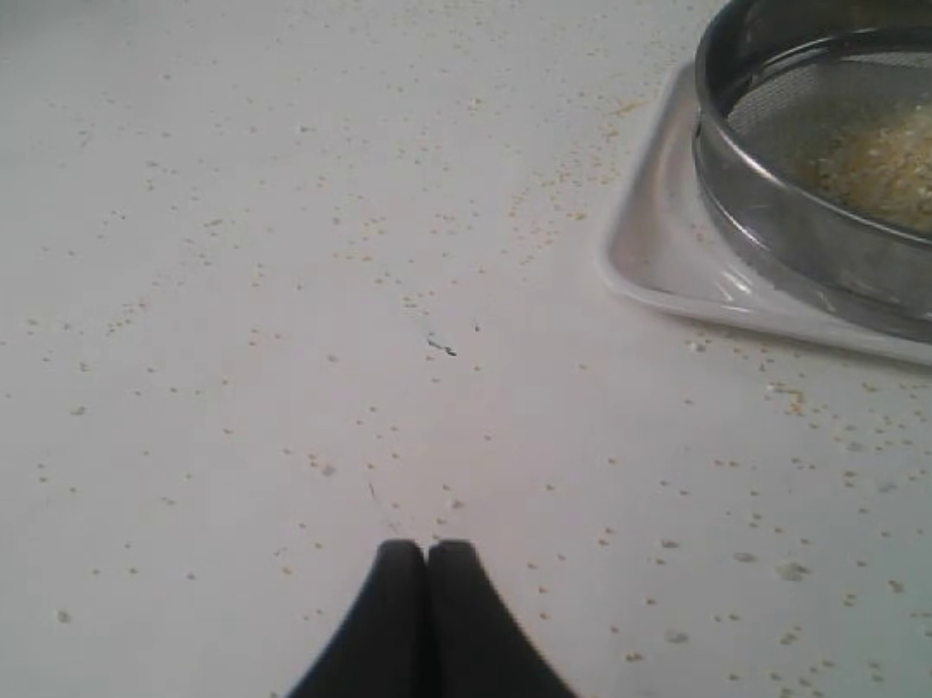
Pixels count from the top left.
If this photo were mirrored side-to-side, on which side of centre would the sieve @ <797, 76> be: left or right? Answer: Left.
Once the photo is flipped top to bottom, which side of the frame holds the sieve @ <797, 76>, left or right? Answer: Right.
